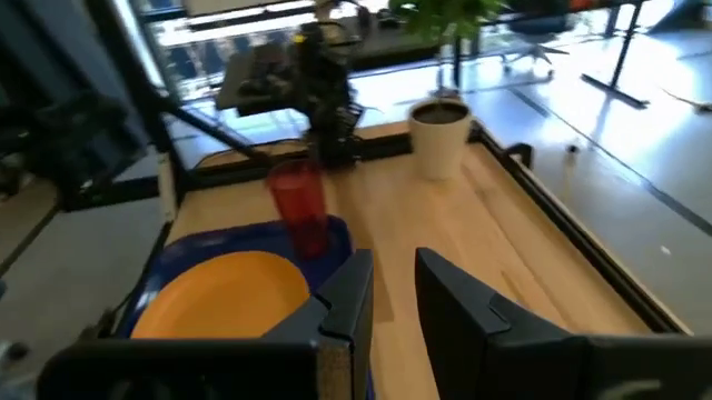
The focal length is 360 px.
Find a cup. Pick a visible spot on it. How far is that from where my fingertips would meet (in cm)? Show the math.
Where the fingertips would meet: at (394, 262), depth ≈ 10.9 cm
Cup: at (295, 176), depth ≈ 59.3 cm
Forward = object depth - fingertip depth = 59.3 - 10.9 = 48.4 cm
Right of the fingertips ≈ -11.6 cm
Down from the fingertips ≈ -6.1 cm
Distance = √(forward² + right² + down²) = √(48.4² + (-11.6)² + (-6.1)²) = 50.1 cm
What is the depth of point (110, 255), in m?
2.08
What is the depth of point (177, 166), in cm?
82.5
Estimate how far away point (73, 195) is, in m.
0.84
